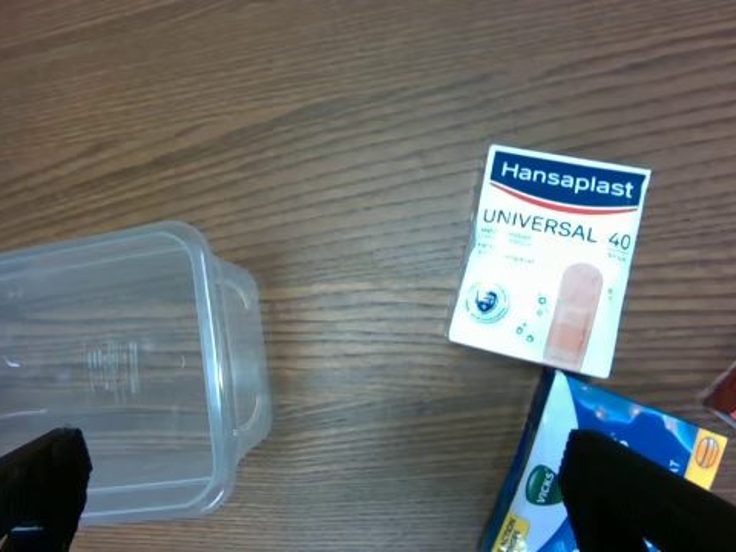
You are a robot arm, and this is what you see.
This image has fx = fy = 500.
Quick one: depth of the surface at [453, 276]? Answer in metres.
~0.305 m

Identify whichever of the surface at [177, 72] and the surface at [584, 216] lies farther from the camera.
the surface at [177, 72]

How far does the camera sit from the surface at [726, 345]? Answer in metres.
~0.283 m

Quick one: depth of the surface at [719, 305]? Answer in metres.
~0.286 m

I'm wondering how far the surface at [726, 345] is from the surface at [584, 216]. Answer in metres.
~0.109 m

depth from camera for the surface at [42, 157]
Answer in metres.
~0.350 m

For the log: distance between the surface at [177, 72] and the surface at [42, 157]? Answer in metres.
~0.122 m

